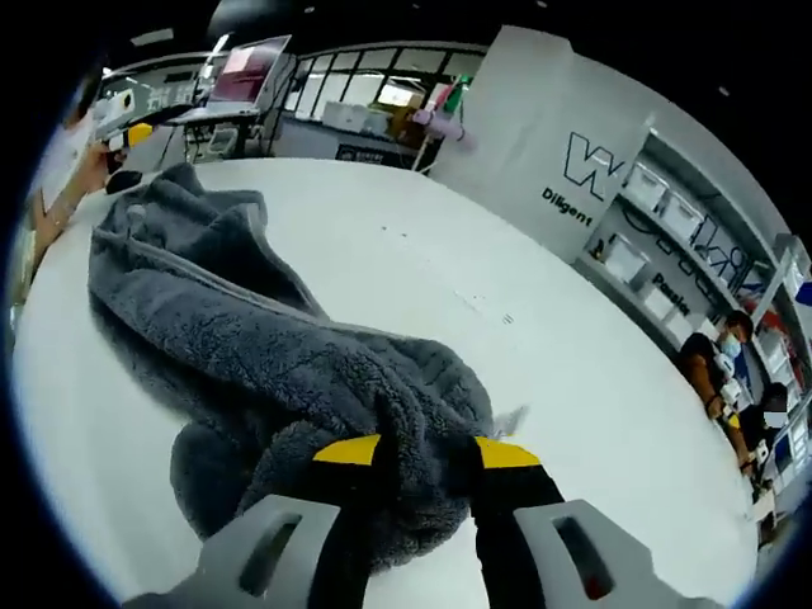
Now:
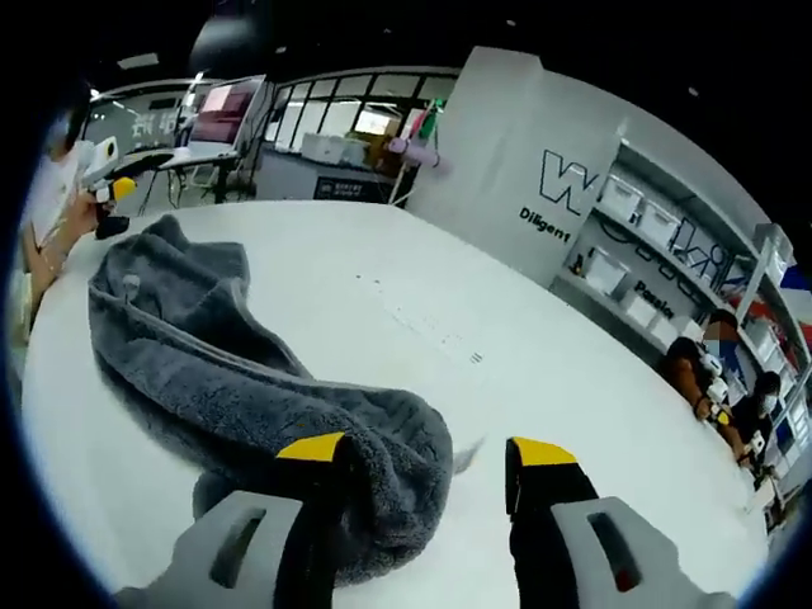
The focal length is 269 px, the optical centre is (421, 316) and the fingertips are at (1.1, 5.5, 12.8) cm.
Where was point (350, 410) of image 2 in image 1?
[378, 354]
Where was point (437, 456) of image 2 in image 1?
[476, 415]
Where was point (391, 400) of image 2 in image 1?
[421, 350]
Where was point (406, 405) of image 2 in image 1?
[438, 357]
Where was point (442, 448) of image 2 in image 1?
[481, 407]
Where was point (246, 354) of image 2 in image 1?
[258, 289]
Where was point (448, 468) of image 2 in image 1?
[489, 431]
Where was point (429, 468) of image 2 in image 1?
[468, 430]
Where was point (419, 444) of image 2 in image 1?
[455, 401]
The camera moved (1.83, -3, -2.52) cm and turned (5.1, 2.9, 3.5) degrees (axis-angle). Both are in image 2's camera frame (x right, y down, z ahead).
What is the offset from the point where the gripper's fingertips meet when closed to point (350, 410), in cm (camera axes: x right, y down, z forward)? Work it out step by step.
Same point in image 1: (378, 354)
Lens distortion: too large to triangulate
Depth ≈ 20.6 cm
Right of the camera ≈ -5.8 cm
Down from the camera ≈ 7.7 cm
From the fingertips = (right, down, depth) - fingertips = (-5.8, 7.7, 20.6) - (1.1, 5.5, 12.8) = (-6.9, 2.2, 7.8) cm
Between the fingers? no
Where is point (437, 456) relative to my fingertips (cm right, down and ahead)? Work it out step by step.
Same point in image 1: (476, 415)
Lens distortion: too large to triangulate
Depth ≈ 17.6 cm
Right of the camera ≈ 1.1 cm
Down from the camera ≈ 10.1 cm
From the fingertips = (right, down, depth) - fingertips = (1.1, 10.1, 17.6) - (1.1, 5.5, 12.8) = (0.0, 4.6, 4.8) cm
Between the fingers? no
